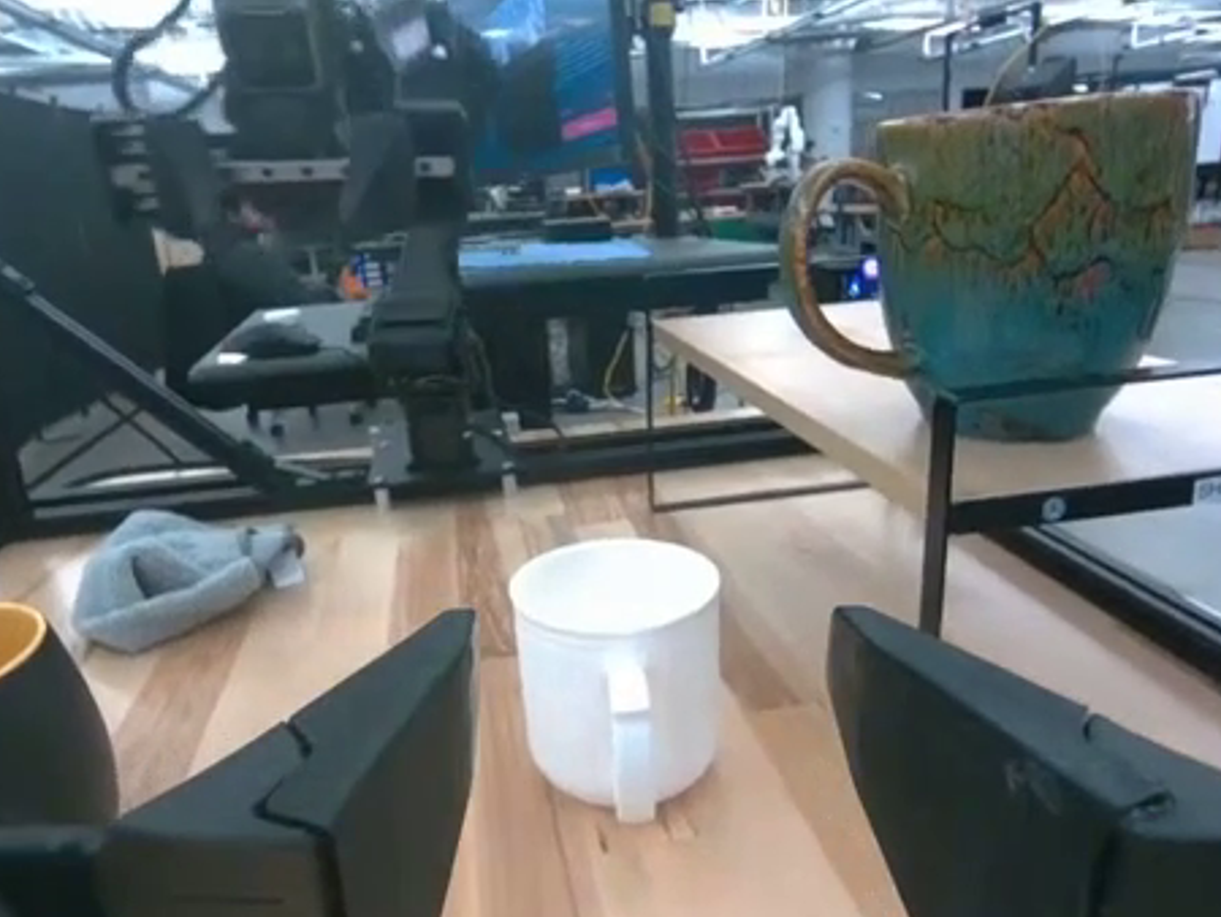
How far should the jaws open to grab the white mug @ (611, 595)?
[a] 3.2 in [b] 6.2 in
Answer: a
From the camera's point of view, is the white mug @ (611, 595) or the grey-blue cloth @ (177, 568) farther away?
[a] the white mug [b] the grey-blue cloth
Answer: b
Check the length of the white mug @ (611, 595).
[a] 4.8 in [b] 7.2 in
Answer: a
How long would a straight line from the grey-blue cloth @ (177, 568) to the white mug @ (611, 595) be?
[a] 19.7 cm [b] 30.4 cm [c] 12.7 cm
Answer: b
